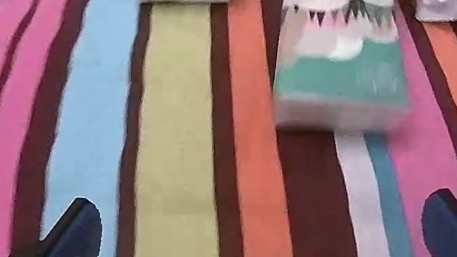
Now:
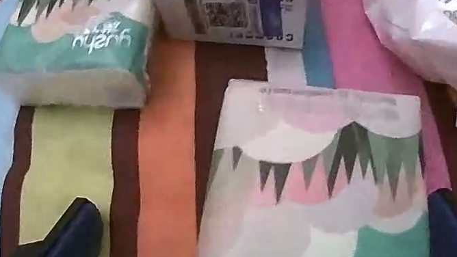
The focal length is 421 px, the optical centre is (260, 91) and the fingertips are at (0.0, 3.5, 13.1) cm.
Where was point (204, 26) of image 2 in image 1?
out of view
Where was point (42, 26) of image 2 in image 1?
out of view
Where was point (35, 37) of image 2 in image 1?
out of view
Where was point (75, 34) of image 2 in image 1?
out of view
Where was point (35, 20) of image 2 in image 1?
out of view
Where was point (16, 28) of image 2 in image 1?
out of view
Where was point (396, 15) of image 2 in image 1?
out of view
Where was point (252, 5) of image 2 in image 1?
out of view
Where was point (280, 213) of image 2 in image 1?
[321, 30]
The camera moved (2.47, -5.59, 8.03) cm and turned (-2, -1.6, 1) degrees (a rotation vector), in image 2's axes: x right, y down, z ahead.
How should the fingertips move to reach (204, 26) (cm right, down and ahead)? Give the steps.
Match in image 1: out of view, so can't triangulate
Depth by eye ≈ 13.1 cm
Right of the camera = (x - centre x) * depth / focal length = (204 - 260) * 13.1 / 421 = -1.7 cm
Down from the camera = (y - centre y) * depth / focal length = (26 - 91) * 13.1 / 421 = -2.0 cm
From the fingertips = (right, down, depth) - fingertips = (-1.7, -2.0, 13.1) - (0.0, 3.5, 13.1) = (-1.7, -5.5, 0.0) cm
Is that point where the fingertips would close? no
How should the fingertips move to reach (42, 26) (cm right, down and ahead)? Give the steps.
Match in image 1: out of view, so can't triangulate
Depth by eye ≈ 11.8 cm
Right of the camera ≈ -6.8 cm
Down from the camera ≈ -2.0 cm
From the fingertips = (right, down, depth) - fingertips = (-6.8, -2.0, 11.8) - (0.0, 3.5, 13.1) = (-6.8, -5.5, -1.3) cm
Is that point where the fingertips would close? no
